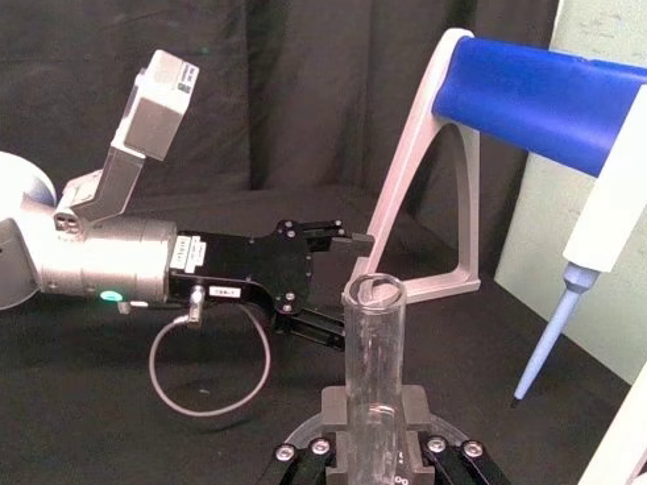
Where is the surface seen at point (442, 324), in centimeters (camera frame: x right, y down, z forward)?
(12.1, 8.4, 53.0)

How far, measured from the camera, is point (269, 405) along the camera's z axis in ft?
1.339

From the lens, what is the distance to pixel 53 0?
0.625m

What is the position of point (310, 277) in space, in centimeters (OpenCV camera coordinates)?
(-0.9, 2.4, 36.6)

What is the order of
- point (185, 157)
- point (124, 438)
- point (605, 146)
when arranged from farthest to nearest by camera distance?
point (185, 157)
point (124, 438)
point (605, 146)

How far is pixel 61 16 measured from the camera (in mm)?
634

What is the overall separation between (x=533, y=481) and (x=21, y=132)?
0.709 m

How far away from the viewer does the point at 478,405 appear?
43.1 cm

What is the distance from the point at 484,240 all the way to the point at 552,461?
665 mm

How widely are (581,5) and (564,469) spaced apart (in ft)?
2.307

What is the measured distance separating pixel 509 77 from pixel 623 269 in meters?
0.535

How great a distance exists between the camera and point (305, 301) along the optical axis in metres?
0.352

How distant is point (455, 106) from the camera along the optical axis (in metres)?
0.435

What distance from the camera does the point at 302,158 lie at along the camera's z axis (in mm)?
833

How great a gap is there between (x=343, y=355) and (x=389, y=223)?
0.437 ft

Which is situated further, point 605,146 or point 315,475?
point 605,146

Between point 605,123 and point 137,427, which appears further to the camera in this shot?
point 137,427

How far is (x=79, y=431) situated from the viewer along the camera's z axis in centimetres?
37.3

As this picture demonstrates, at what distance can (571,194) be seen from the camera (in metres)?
0.866

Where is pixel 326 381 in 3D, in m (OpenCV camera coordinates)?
(0.002, 0.117, 0.438)

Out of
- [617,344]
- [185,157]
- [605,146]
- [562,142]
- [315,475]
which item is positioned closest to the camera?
[315,475]

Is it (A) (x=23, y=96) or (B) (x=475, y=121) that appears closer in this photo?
(B) (x=475, y=121)

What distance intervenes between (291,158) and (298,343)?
41.7 centimetres
